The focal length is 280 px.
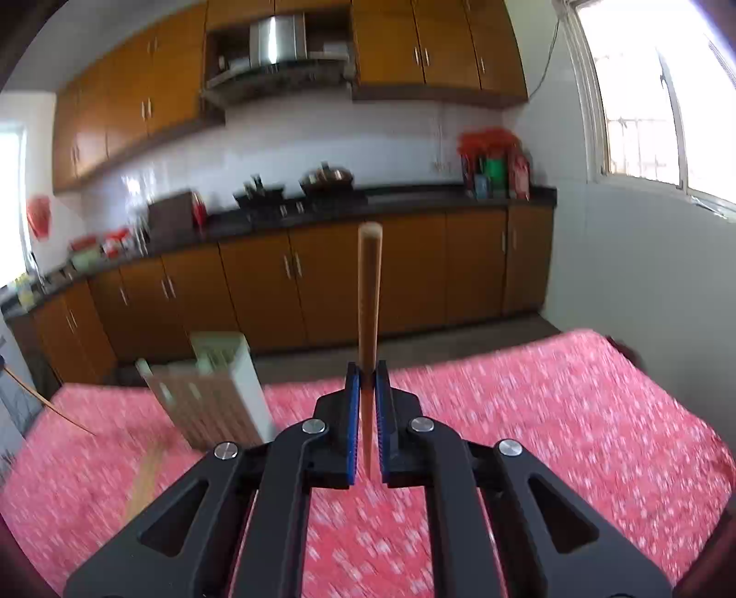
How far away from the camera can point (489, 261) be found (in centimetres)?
151.2

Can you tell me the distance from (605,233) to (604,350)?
110.8 centimetres

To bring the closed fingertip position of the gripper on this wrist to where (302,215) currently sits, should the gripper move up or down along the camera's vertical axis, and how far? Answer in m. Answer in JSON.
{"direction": "up", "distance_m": 0.459}

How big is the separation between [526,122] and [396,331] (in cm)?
168.9

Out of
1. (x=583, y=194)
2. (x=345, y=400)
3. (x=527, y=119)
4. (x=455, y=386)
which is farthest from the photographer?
(x=527, y=119)

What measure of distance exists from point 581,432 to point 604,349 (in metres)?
0.243

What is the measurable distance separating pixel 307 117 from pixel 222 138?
616mm

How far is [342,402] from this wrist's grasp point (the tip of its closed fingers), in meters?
0.038

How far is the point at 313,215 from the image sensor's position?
136.0cm

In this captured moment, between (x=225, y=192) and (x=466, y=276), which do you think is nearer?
(x=466, y=276)

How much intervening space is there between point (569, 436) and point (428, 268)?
4.178 feet

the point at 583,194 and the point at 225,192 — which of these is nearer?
the point at 583,194

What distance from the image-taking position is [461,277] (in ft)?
5.037

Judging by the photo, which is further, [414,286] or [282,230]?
[414,286]

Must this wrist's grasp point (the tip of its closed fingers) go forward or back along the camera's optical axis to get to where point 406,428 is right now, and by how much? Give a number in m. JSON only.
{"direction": "back", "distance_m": 0.051}

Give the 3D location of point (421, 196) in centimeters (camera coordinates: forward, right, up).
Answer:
(176.4, 35.4, 67.3)

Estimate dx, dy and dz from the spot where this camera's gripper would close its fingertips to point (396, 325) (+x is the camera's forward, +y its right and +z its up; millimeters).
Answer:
(1480, 166, -114)

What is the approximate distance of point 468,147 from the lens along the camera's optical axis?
5.398 ft

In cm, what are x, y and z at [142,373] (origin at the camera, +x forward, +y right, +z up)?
(23.4, -25.0, -8.3)

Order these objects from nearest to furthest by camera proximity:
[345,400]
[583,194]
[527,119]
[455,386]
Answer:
[345,400] → [455,386] → [583,194] → [527,119]

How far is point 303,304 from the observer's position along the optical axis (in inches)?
58.47

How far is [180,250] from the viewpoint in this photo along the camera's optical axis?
127.3 cm

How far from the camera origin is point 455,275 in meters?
1.525

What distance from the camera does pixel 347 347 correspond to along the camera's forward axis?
164.4cm

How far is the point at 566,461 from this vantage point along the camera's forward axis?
0.767 feet

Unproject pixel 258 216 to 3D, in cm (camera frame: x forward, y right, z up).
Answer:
(148.8, -61.7, 47.0)

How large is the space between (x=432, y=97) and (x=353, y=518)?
2.082 metres
